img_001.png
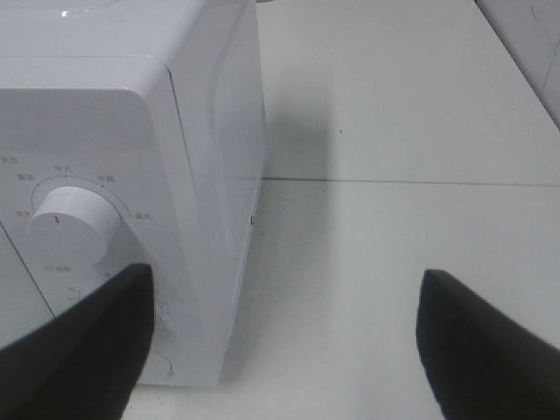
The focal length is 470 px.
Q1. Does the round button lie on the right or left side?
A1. left

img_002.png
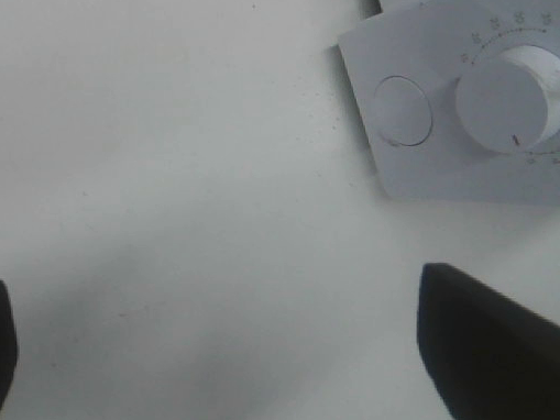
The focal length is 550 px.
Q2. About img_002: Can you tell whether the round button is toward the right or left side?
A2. right

